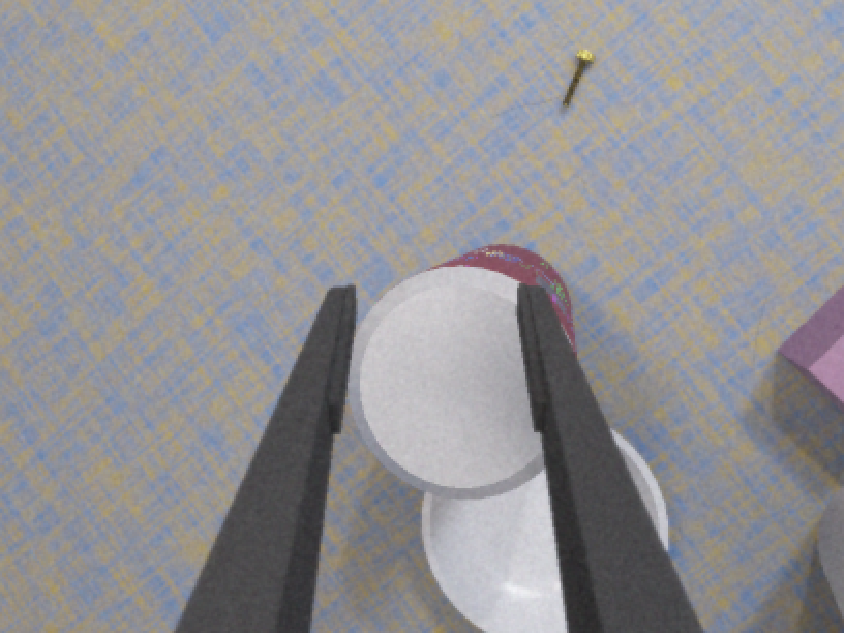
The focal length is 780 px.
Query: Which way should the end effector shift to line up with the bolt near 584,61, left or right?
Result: right
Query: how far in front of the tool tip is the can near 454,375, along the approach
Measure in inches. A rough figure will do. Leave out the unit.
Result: 2
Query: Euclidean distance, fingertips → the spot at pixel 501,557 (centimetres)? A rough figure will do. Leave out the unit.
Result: 23
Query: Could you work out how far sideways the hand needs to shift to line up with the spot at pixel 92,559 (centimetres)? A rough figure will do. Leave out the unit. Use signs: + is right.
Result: -15
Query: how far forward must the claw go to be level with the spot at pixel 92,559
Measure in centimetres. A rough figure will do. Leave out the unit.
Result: 13
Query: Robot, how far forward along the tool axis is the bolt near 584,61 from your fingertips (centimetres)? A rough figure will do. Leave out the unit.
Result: 20
